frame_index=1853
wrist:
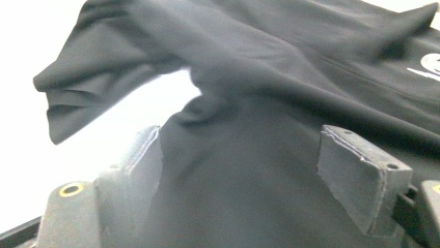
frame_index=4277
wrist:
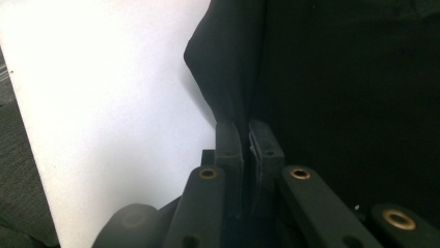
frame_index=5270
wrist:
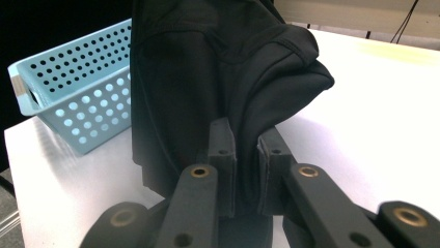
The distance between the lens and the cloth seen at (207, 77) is 136 millimeters.
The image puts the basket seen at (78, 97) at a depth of 258 millimeters.
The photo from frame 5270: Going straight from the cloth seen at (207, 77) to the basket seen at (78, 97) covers 198 millimeters.
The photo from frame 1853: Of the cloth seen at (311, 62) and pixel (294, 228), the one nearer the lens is pixel (294, 228).
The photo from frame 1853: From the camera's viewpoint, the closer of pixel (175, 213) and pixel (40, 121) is pixel (175, 213).
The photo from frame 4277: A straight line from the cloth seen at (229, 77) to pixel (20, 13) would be 193 millimeters long.
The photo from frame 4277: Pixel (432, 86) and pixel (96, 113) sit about 201 millimeters from each other.
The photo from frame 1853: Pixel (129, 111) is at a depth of 170 millimeters.
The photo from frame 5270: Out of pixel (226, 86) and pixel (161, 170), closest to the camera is pixel (226, 86).
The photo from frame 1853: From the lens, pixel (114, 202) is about 62 millimeters away.
